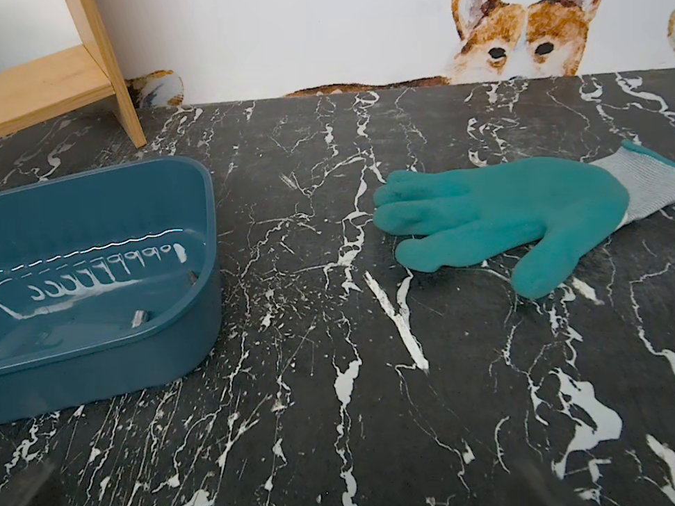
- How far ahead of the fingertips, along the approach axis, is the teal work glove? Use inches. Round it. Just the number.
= 9
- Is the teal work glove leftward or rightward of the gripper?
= right
